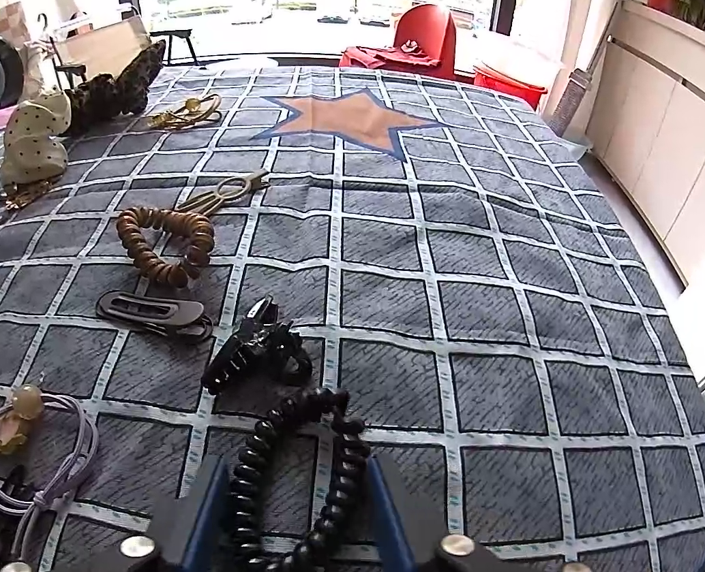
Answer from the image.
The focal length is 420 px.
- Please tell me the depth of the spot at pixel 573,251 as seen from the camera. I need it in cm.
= 22.4
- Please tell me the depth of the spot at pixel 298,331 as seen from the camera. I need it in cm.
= 15.9
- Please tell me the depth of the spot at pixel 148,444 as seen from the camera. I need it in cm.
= 11.9
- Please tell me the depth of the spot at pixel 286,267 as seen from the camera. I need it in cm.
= 18.5
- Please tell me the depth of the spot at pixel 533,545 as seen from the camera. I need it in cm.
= 10.8
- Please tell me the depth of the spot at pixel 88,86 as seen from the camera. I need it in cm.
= 27.9
